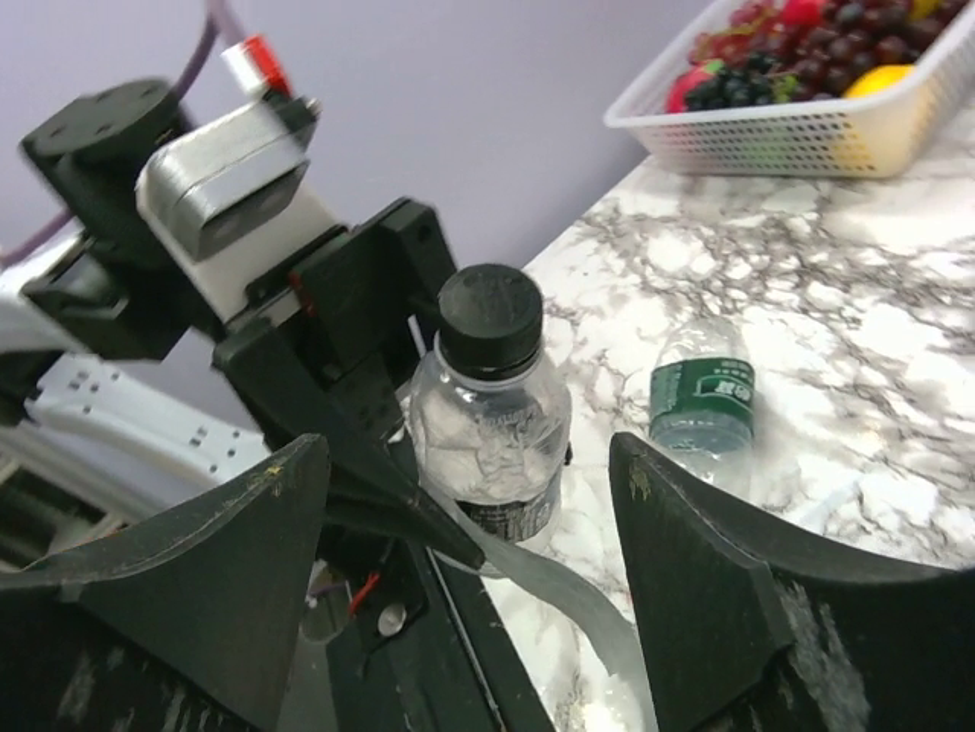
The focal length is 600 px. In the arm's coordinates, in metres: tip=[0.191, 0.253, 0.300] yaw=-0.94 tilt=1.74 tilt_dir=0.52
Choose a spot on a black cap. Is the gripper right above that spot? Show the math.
Black cap: at (491, 321)
Going straight down, the gripper lands: below the image
Offset right in the image ≈ 0.015 m
Offset up in the image ≈ 0.030 m
Image right, in the arm's axes = (cos(yaw), sin(yaw)) = (cos(-0.94), sin(-0.94)) = (0.590, -0.808)
Image up, in the arm's axes = (-sin(yaw), cos(yaw)) = (0.808, 0.590)
Move = offset right × image right + offset up × image up = 0.015 × (0.590, -0.808) + 0.030 × (0.808, 0.590) = (0.033, 0.006) m
New position = tip + move = (0.191, 0.253) + (0.033, 0.006) = (0.224, 0.259) m
Distance to move = √(0.033² + 0.006²) = 0.034 m
Lined up (within 0.02 m)? 0.034 ≥ 0.02, so no
